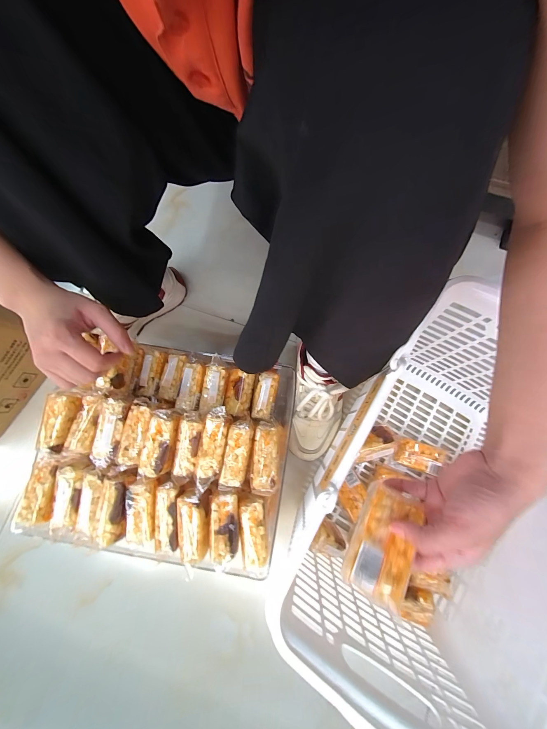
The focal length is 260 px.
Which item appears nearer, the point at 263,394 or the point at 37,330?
the point at 37,330

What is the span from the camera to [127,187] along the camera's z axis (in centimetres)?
24.7

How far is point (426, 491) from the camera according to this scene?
26.6 centimetres

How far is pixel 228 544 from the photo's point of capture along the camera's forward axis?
326mm

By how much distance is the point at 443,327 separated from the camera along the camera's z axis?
1.248 feet

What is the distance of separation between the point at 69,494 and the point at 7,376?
25.5 centimetres

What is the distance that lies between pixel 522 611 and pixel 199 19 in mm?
608

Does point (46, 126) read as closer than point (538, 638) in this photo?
Yes

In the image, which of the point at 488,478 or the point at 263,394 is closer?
the point at 488,478

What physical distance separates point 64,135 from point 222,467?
0.35 m

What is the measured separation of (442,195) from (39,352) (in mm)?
343

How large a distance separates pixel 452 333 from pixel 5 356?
0.69m

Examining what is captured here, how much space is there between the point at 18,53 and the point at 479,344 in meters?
0.52

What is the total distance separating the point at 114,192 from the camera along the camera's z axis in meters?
0.24

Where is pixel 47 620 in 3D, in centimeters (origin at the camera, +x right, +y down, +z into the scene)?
(-44.4, 50.3, 51.7)

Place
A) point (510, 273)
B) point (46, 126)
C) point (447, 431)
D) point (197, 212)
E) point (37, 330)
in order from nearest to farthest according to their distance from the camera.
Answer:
point (46, 126)
point (510, 273)
point (37, 330)
point (447, 431)
point (197, 212)

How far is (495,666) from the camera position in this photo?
0.31 meters

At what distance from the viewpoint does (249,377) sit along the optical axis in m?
0.42

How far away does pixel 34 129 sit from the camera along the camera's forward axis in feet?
0.62

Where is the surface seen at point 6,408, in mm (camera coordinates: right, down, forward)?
(-485, 81, 478)

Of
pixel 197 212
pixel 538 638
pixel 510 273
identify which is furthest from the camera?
pixel 197 212

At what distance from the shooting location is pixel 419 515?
0.23 meters

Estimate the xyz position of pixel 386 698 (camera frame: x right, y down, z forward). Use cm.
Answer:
(10.9, 32.3, 25.4)
